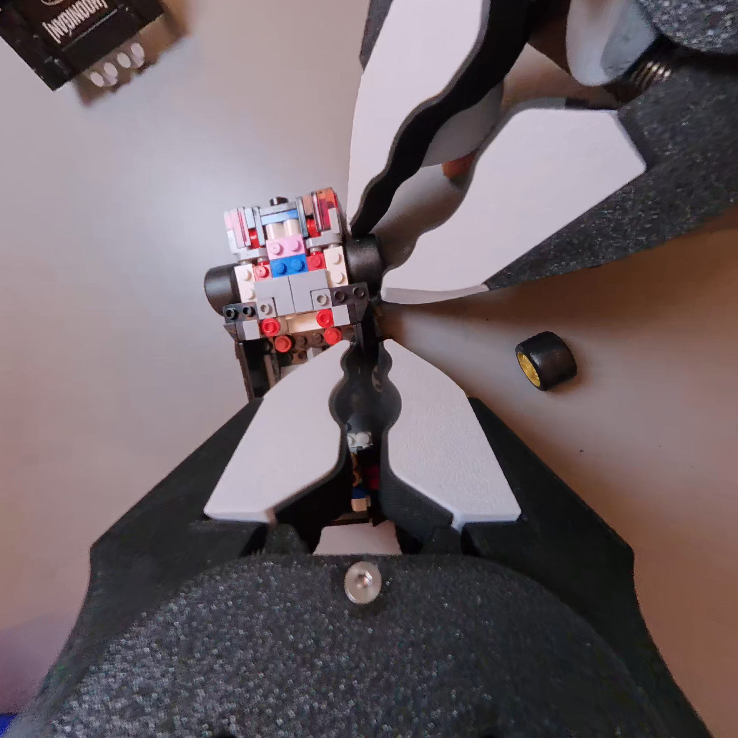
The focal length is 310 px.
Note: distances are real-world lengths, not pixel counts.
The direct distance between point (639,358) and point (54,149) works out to 30.6 cm.
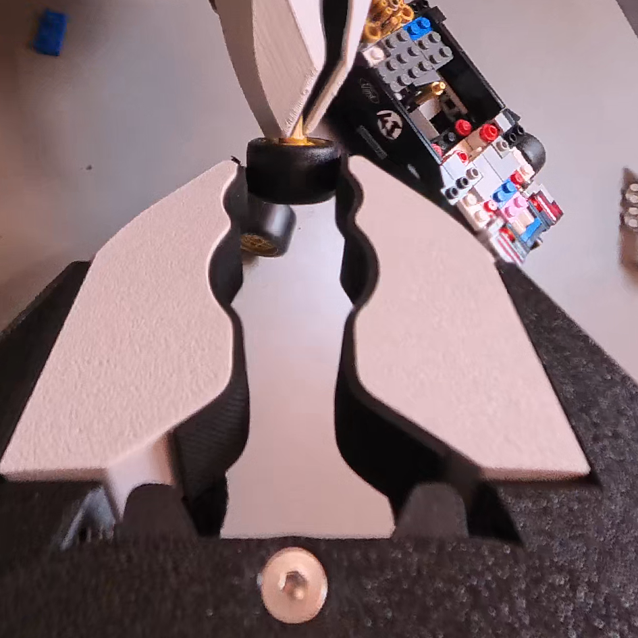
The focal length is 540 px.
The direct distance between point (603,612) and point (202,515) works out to 14.3 cm.
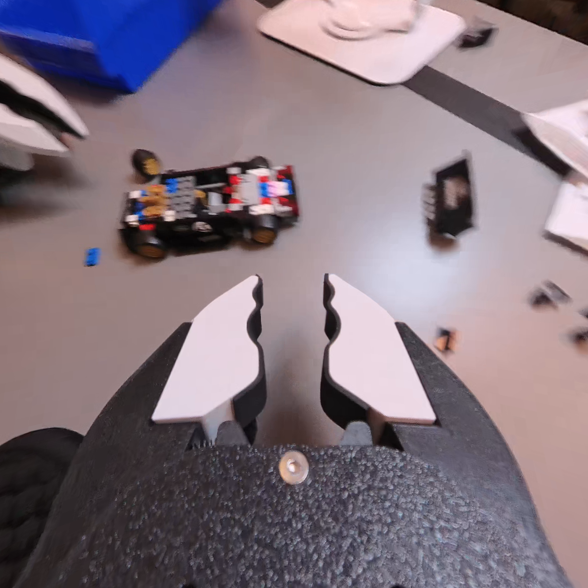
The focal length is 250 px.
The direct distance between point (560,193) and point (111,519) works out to 34.0 cm.
